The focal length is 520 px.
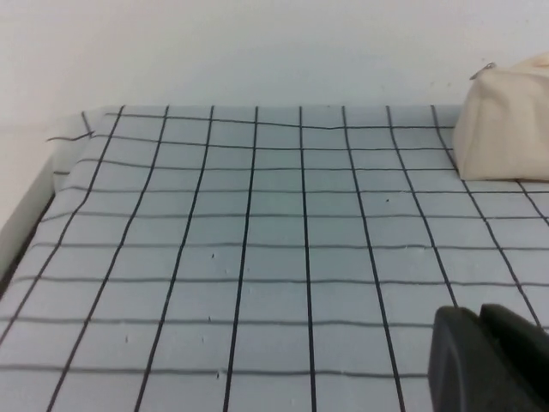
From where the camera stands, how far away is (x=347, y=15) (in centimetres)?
55.4

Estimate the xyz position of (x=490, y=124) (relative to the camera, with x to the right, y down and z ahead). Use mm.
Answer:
(190, -78, 455)

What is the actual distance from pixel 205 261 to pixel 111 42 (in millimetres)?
310

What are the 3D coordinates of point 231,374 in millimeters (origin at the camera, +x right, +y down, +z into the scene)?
(-24, 97, 312)

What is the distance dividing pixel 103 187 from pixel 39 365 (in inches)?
8.23

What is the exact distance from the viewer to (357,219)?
0.44 metres

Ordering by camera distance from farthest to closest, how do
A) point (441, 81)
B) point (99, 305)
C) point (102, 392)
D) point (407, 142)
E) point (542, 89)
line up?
point (441, 81) > point (407, 142) > point (542, 89) > point (99, 305) > point (102, 392)

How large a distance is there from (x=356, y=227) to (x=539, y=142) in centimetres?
17.3

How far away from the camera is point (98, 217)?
453 mm

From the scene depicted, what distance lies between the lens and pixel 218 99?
61.2cm

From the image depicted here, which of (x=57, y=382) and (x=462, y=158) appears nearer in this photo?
(x=57, y=382)

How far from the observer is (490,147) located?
463mm

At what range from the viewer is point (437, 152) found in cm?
54.0

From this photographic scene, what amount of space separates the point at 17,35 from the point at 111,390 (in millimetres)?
438

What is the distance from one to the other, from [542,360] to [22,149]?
58.8 cm

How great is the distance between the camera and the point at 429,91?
23.73 inches

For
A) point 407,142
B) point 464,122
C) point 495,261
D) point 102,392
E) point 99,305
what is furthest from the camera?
point 407,142

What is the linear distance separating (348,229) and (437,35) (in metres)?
0.27

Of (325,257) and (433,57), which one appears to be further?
(433,57)

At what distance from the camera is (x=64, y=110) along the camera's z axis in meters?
0.62

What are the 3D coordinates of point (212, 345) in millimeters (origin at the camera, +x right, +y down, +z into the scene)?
(-38, 85, 331)

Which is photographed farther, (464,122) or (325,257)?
(464,122)

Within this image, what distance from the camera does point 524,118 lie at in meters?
0.44
